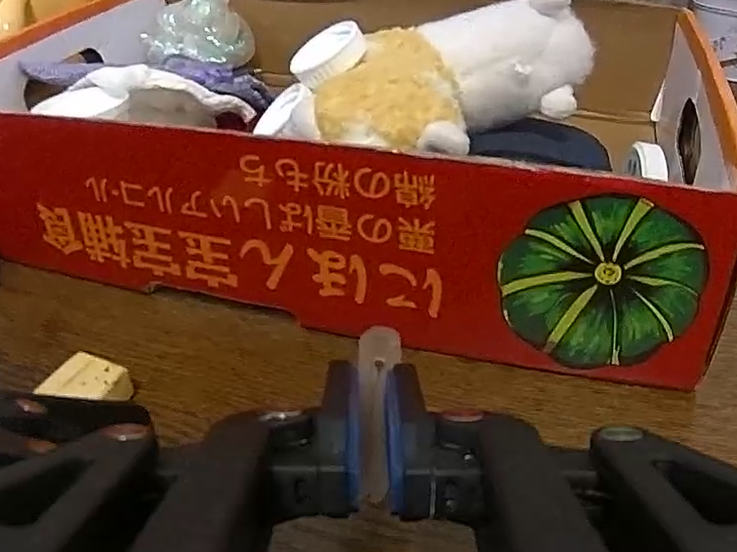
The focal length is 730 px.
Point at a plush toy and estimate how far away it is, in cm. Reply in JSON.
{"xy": [441, 83], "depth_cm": 24.8}
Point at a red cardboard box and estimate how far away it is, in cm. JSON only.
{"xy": [609, 277], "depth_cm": 19.3}
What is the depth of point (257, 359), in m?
0.227
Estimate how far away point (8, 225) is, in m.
0.266
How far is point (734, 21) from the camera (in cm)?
45.2
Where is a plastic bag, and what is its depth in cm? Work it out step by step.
Pixel: (202, 25)
Opposite edges: (155, 26), (249, 26)
Size in the image = 249 - 155 = 94 px
Physical size ≈ 5.6 cm
Depth = focal length * physical size / size in the image = 730 * 5.6 / 94 = 43.5 cm
